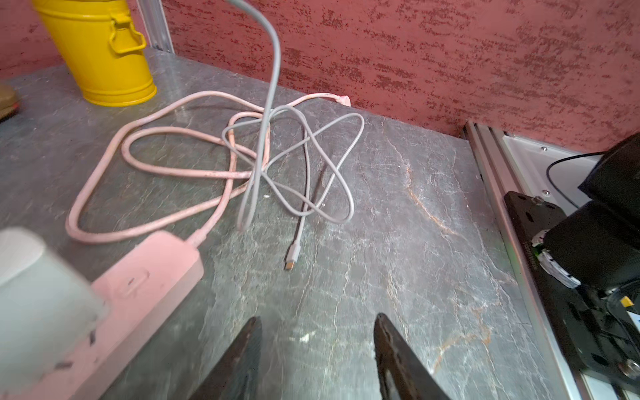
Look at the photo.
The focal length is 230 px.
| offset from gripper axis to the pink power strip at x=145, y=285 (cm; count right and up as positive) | [-12, -3] |
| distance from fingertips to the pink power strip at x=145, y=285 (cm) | 13 |
